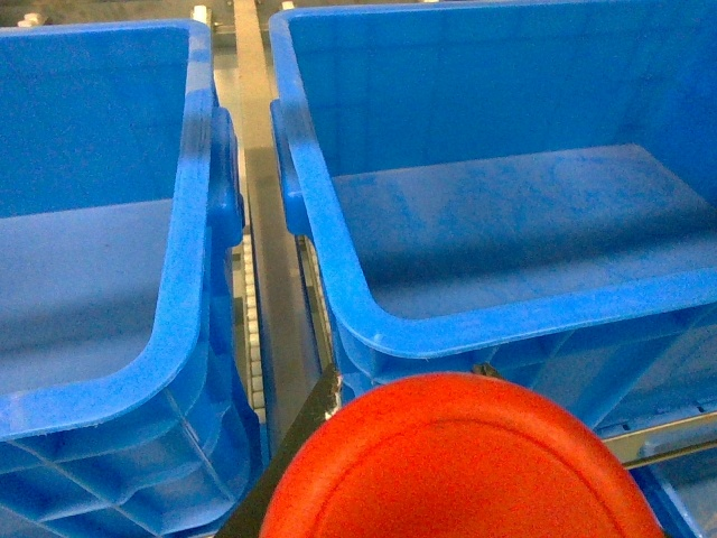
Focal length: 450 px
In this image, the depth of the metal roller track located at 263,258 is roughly 0.37 metres.
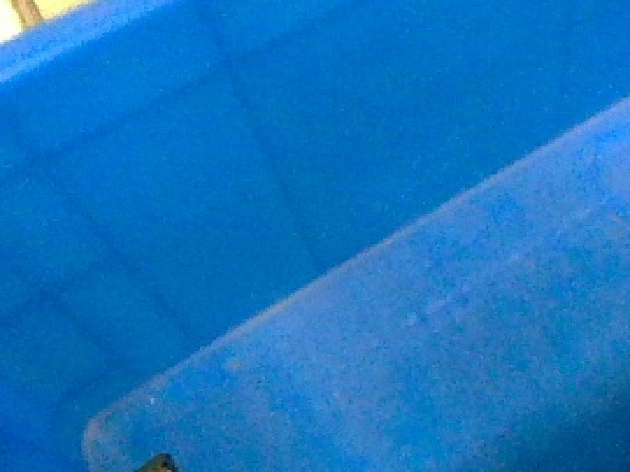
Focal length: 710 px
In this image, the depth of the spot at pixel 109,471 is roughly 0.30 metres.
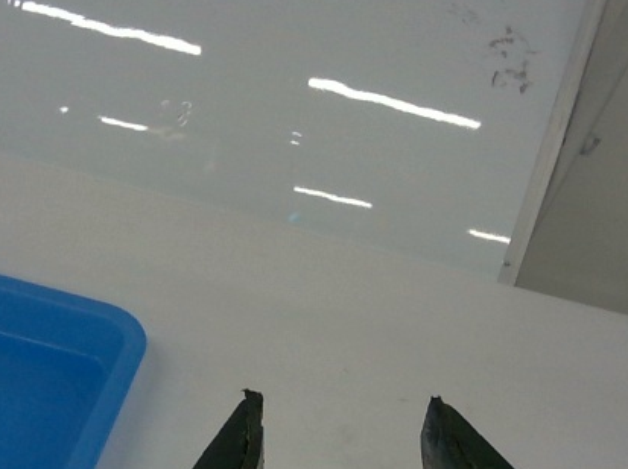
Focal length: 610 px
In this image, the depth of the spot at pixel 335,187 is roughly 0.62 metres.
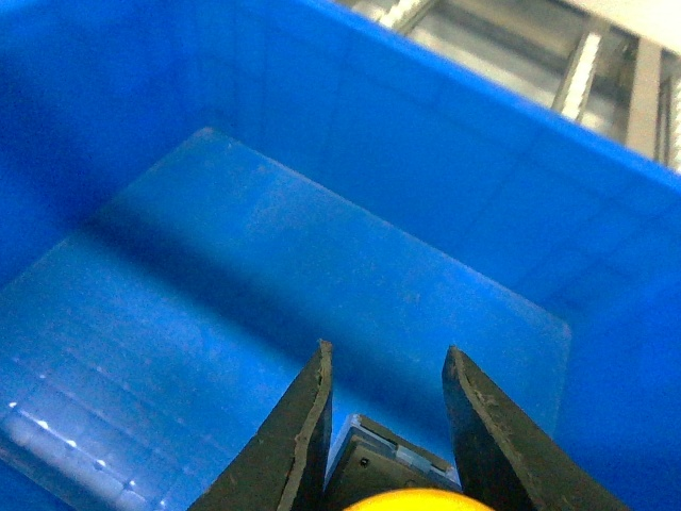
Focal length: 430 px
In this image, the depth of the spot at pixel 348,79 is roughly 0.30 metres.
